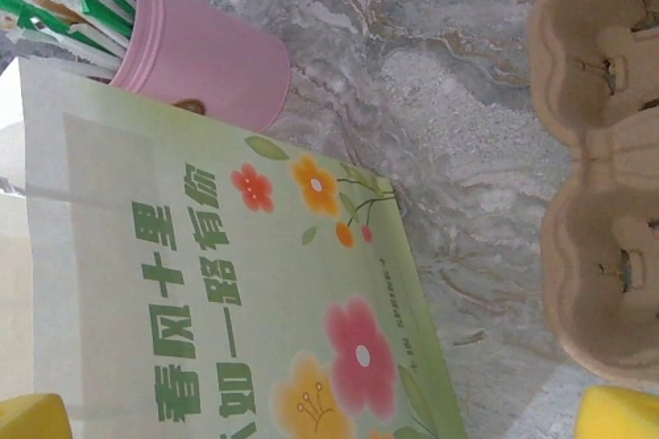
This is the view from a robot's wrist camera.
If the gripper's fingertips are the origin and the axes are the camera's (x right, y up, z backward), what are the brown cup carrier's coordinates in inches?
[6.9, 5.5, -7.4]

